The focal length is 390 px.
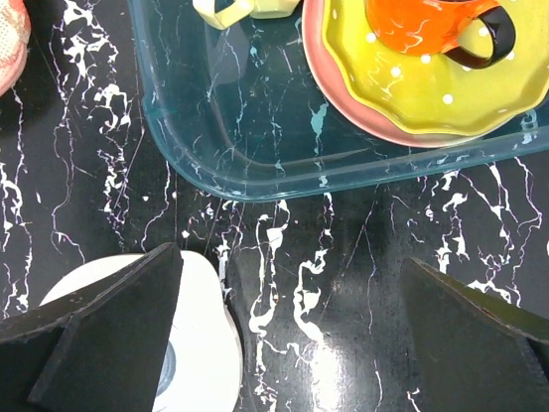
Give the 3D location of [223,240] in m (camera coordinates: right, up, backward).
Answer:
(-0.044, -0.031, -0.345)

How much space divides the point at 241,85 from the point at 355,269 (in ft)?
0.62

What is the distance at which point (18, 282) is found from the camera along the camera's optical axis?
1.193 feet

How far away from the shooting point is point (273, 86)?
1.135 ft

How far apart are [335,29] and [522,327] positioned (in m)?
0.29

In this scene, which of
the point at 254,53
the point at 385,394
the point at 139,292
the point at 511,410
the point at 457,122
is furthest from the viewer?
the point at 254,53

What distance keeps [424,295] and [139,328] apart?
9.0 cm

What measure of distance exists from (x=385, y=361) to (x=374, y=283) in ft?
0.22

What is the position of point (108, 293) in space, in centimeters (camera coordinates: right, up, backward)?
(-4.2, -2.2, -10.0)

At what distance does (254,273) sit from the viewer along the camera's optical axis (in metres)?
0.34

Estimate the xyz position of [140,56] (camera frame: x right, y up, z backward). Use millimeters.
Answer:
(-92, 103, -273)

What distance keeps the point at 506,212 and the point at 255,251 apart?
0.22 metres

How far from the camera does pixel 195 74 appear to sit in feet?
1.16

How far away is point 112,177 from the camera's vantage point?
1.175 ft

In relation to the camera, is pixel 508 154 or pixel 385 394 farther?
pixel 385 394

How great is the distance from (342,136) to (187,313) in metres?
0.20

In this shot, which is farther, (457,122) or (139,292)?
(457,122)

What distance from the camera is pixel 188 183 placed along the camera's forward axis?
350 millimetres

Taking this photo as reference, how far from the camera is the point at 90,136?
0.36 meters

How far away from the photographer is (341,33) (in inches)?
12.45

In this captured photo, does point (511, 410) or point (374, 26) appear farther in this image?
point (374, 26)

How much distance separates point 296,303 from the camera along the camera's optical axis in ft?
1.10

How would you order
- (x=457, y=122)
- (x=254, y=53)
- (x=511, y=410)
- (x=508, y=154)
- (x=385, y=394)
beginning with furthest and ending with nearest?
(x=254, y=53)
(x=385, y=394)
(x=457, y=122)
(x=508, y=154)
(x=511, y=410)
